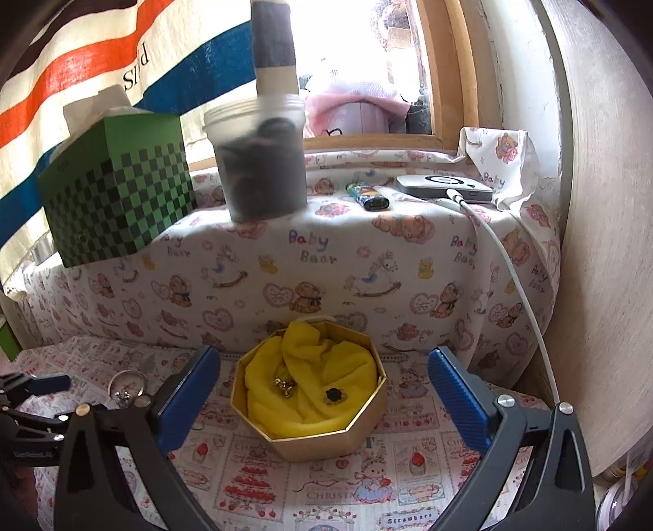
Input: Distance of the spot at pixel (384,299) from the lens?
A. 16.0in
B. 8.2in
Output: B. 8.2in
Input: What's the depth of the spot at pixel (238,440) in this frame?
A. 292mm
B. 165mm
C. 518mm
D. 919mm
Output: B. 165mm
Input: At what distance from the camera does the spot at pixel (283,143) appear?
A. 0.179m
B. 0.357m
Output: A. 0.179m
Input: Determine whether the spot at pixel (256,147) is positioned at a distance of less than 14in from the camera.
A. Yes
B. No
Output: A. Yes
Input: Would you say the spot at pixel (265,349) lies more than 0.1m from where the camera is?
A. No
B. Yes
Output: B. Yes
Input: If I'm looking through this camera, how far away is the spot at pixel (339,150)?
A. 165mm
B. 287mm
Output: B. 287mm
